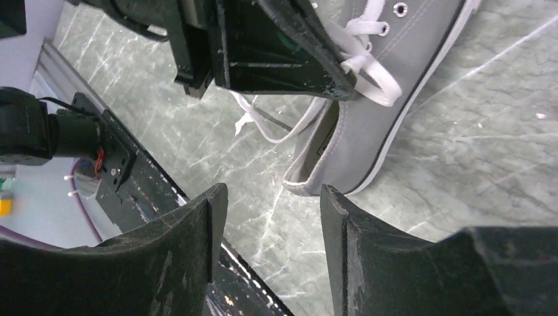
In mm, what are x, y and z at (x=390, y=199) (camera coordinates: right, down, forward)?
(86, 35, 231)

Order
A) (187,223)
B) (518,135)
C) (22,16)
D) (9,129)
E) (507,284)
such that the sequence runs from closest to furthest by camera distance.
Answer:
(507,284)
(187,223)
(22,16)
(518,135)
(9,129)

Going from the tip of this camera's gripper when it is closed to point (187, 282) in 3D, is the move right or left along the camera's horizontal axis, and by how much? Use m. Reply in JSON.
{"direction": "left", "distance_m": 0.024}

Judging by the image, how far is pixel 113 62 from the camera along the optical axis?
1.463ft

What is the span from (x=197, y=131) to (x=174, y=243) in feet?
0.933

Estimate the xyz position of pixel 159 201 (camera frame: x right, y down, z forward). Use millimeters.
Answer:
(-165, 59, 377)

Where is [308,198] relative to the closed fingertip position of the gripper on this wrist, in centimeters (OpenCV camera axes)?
(2.9, 2.0, 11.8)

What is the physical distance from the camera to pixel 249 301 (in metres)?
0.298

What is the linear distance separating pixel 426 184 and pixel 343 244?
6.19 inches

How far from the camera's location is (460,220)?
20.6cm

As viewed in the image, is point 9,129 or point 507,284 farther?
point 9,129

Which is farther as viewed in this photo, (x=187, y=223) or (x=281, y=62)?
(x=281, y=62)

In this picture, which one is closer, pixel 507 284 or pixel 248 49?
pixel 507 284

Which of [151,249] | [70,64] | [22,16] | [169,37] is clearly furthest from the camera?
[70,64]

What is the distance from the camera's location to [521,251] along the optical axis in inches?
1.26

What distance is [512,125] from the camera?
19.3cm

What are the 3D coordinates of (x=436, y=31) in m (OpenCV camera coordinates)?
(0.101, -0.083, 0.188)

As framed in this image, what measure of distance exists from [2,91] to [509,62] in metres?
0.504

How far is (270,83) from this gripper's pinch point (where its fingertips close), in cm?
7.4

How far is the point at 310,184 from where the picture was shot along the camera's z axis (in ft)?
0.629

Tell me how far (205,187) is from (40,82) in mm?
502

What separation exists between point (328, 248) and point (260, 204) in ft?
0.597

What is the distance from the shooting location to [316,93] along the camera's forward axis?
0.186m

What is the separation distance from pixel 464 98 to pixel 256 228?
0.719ft

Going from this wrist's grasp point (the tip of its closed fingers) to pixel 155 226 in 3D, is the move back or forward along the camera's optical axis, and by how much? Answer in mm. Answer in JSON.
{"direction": "back", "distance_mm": 60}

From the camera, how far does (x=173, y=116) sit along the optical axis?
0.369 meters

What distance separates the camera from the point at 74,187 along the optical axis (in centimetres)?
48.1
